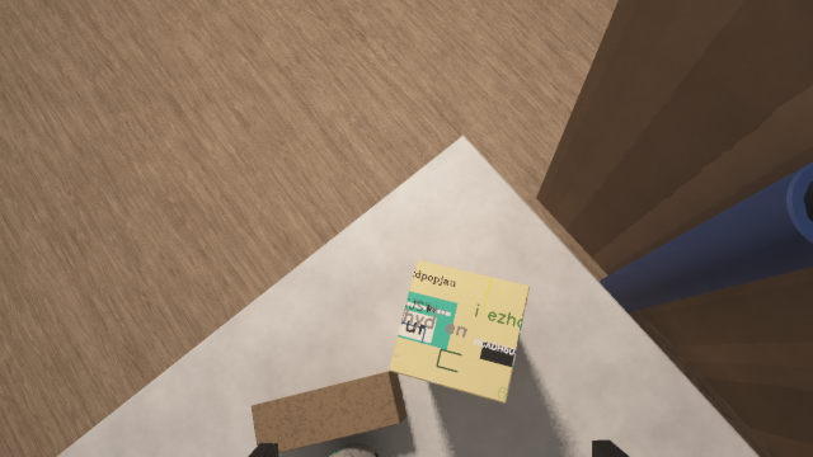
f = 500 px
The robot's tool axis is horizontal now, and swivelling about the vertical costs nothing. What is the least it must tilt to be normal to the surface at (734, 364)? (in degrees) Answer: 0 degrees
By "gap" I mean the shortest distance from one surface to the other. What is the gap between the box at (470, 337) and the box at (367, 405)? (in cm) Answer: 2.4 cm
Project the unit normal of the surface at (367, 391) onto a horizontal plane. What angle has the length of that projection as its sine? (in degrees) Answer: 0 degrees
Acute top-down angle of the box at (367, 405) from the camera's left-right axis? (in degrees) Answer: 14 degrees
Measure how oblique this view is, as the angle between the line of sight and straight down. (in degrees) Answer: 15 degrees
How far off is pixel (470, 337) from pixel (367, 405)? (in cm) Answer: 17.8 cm
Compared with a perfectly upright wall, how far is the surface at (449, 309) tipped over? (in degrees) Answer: 90 degrees
